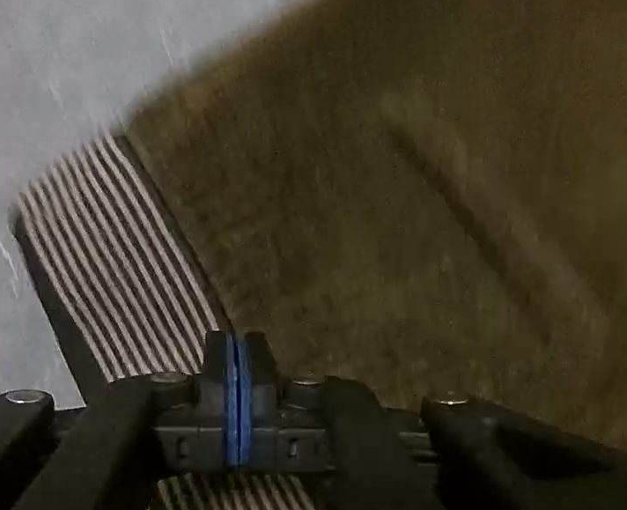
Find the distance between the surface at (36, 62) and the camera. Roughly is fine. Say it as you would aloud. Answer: Twenty-six centimetres
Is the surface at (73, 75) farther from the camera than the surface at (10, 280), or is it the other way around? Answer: The surface at (73, 75)
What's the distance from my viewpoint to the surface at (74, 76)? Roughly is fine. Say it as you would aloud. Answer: Twenty-six centimetres
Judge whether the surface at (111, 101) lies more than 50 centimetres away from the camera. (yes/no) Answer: No
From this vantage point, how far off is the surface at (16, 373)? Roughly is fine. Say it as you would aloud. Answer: Twenty centimetres
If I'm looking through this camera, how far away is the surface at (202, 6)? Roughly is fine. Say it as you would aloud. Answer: Twenty-seven centimetres
